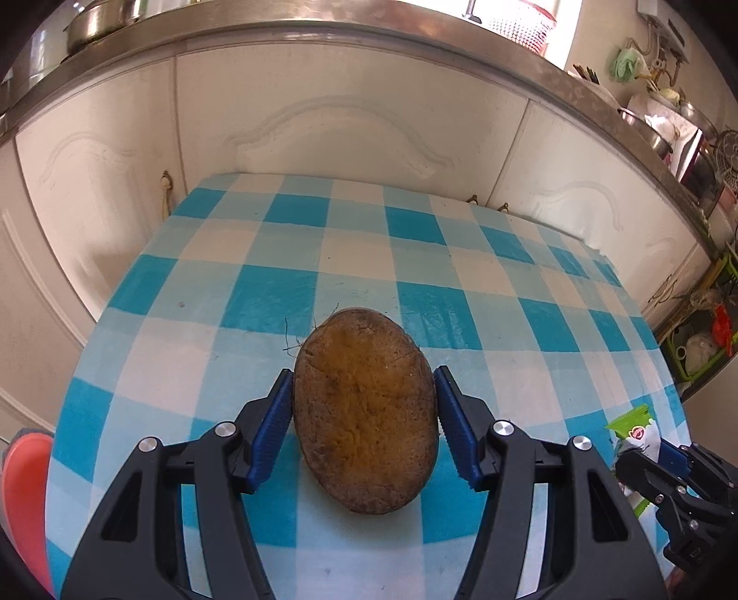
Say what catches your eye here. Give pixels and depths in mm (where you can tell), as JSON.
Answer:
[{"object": "checkered tablecloth", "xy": [323, 259], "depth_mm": 208}, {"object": "brown coconut shell", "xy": [366, 411], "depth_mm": 103}, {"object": "green-white snack packet", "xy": [634, 429]}]

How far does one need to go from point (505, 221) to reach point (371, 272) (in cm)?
22.4

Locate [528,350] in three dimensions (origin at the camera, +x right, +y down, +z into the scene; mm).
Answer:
(122, 36, 184)

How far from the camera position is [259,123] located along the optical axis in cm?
24.8

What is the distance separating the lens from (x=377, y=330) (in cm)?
12.1

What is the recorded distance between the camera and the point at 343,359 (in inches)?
4.52

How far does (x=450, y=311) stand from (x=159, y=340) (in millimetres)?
194

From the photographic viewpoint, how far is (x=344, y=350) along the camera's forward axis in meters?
0.117

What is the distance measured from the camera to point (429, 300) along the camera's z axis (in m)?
0.199

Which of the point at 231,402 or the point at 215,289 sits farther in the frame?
the point at 215,289

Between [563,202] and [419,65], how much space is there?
11.45 inches

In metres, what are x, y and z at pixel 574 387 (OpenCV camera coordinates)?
(0.161, 0.065, 0.166)

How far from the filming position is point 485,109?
24.4cm

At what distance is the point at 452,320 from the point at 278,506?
0.156 meters

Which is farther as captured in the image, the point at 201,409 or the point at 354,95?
the point at 354,95

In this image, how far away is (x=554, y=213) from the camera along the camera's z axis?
351 millimetres

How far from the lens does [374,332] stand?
121mm

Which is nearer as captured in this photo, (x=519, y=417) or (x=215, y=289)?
(x=519, y=417)
